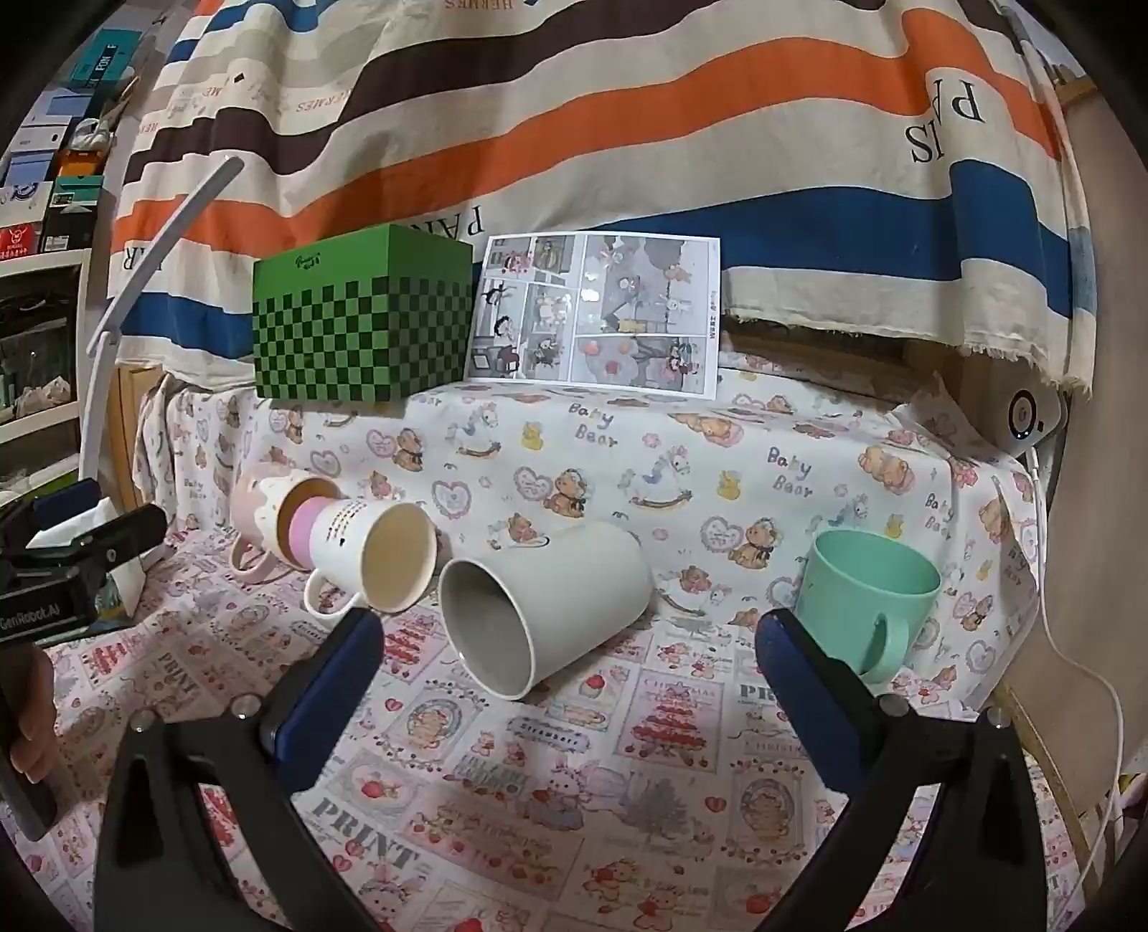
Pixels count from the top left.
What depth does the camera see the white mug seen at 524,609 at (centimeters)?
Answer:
19.6 cm or so.
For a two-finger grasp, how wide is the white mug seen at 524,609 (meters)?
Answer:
Just about 0.069 m.
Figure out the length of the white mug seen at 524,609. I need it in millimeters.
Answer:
Roughly 133 mm at its longest.
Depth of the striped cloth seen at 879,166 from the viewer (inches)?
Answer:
I'd say 7.6 in.
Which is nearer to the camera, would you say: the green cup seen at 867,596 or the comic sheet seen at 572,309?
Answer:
The green cup is closer.
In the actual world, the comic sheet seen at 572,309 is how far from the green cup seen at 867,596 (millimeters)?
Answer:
Roughly 322 mm.
